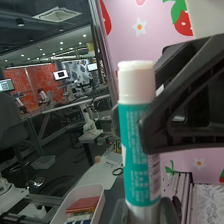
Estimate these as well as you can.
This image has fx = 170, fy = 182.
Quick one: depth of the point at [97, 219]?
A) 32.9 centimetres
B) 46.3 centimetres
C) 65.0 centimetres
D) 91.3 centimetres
C

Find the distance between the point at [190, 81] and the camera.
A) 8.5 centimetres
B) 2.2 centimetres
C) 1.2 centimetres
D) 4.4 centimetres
A

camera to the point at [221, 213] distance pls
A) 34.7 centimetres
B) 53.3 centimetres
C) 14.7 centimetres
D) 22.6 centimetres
B

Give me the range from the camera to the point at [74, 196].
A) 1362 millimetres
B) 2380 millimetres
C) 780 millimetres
C

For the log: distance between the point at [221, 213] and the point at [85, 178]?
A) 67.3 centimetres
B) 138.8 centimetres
A

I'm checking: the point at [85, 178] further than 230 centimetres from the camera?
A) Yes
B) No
B

